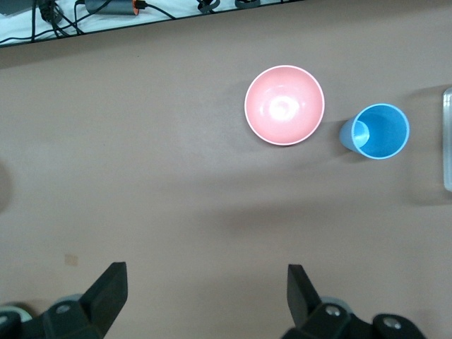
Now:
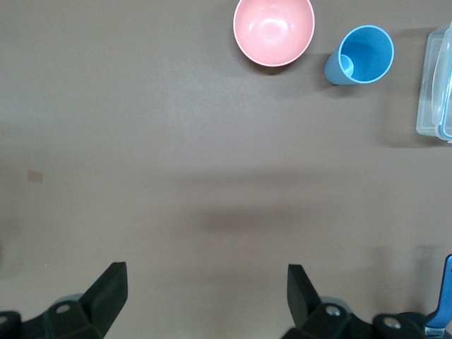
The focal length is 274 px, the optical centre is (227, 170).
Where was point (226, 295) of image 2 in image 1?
out of view
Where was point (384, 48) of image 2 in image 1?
[398, 123]
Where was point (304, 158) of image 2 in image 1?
[329, 224]
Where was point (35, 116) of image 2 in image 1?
[69, 205]
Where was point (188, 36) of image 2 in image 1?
[203, 119]
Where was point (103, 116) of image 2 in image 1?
[130, 200]
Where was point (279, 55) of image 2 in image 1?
[291, 132]
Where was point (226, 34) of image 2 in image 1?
[239, 114]
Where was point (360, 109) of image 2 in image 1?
[381, 171]
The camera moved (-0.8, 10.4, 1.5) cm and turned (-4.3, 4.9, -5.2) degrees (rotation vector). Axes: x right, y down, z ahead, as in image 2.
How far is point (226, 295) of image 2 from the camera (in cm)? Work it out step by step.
Match in image 1: out of view, so can't triangulate
Depth by eye ≈ 58.9 cm
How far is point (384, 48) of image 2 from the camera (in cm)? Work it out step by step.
Match in image 1: (398, 123)
Lens distortion: small
Without the rotation = (398, 123) rotated by (4.3, -4.9, 5.2) degrees = (373, 119)
Disparity in y = 119 − 48 = 71 px
Pixels from centre = 119 − 170 = -51 px
Depth = (focal length × move down − pixels from centre × move ahead) / disparity = (274 × 10.4 − (-51) × 1.5) / 71 = (2849.6 − (-76.5)) / 71 = 2926.1 / 71 = 41.2 cm
